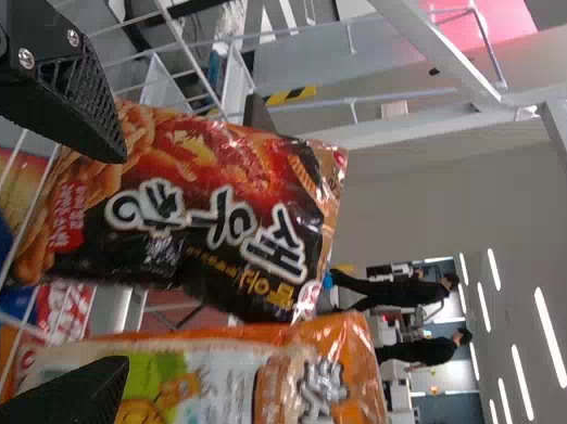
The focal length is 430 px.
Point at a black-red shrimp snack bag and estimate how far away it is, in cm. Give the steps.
Position in the image: (221, 210)
Endpoints: (49, 187), (331, 241)
Size in the image = √((331 - 49)² + (241 - 187)²) = 287 px
Actual size ≈ 18.6 cm
Depth = focal length × actual size / size in the image = 430 × 18.6 / 287 = 27.9 cm
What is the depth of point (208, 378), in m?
0.210
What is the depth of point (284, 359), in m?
0.220
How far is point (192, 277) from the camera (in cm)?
26.7
